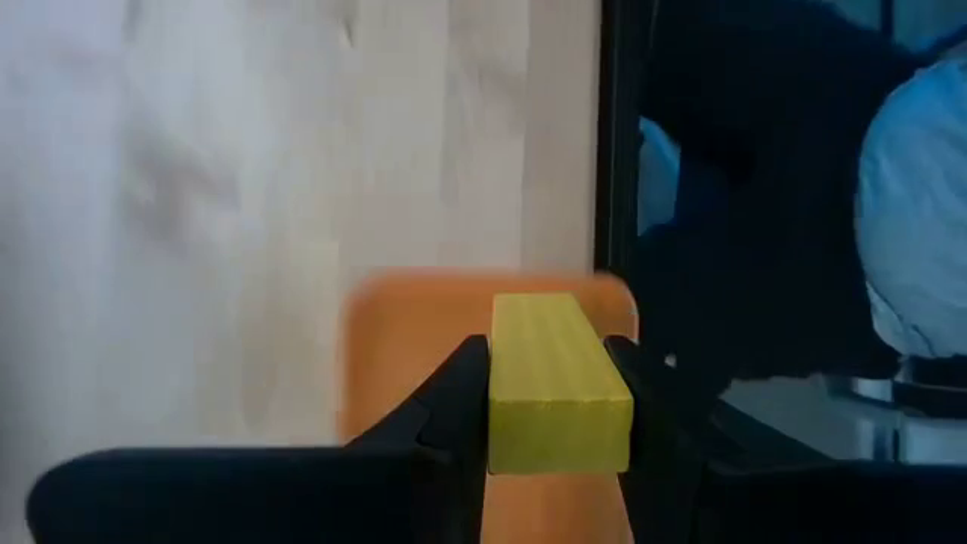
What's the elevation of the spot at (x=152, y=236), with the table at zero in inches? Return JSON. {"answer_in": 0.0}
